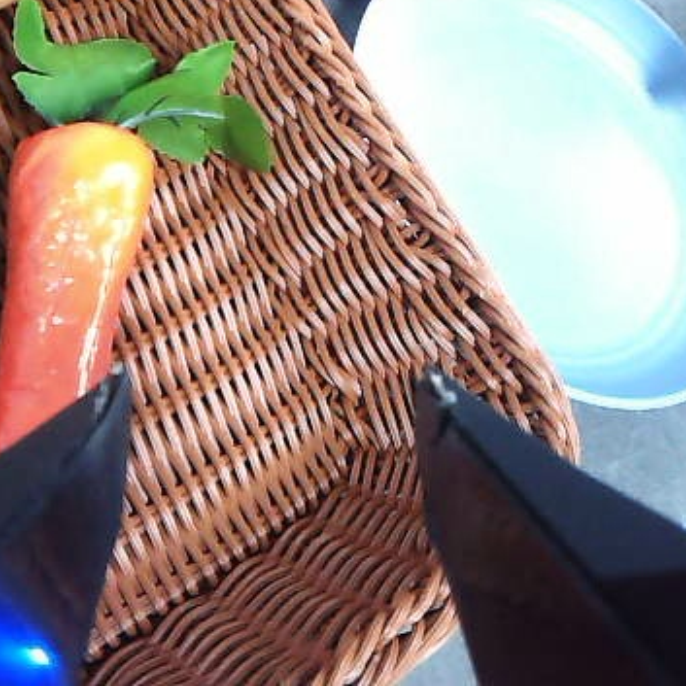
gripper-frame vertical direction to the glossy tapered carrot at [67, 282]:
down
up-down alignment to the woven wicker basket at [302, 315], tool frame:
0.056 m down
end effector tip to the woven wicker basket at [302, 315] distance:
0.151 m
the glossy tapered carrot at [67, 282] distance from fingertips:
0.113 m
